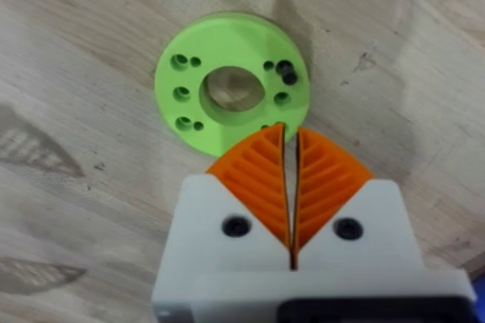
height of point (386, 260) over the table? 15.7 cm
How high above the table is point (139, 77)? 0.0 cm
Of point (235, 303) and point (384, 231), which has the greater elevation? point (235, 303)
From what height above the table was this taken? 22.3 cm
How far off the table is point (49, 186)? 0.0 cm
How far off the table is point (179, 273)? 15.8 cm
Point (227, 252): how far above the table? 15.1 cm
